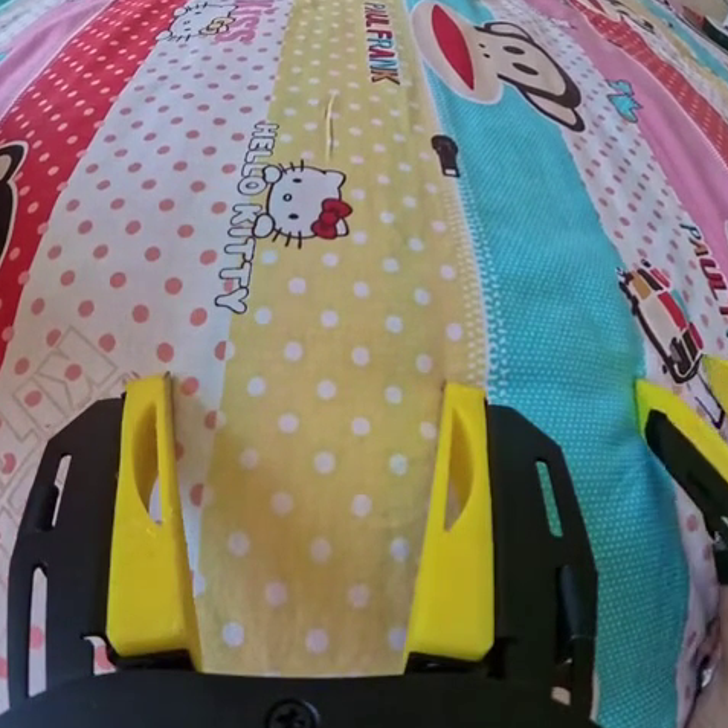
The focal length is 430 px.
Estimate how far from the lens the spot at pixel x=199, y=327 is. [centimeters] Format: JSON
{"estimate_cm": 15.9}
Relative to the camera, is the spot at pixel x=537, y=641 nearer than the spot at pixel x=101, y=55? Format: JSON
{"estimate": true}
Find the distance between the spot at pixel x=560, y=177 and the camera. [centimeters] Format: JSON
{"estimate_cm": 25.0}
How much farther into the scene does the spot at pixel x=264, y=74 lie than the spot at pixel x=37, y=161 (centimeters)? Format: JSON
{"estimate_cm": 5.8}
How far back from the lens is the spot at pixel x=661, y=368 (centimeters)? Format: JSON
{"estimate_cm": 19.4}
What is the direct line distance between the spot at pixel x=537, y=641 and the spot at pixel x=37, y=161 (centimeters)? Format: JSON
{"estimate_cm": 30.6}
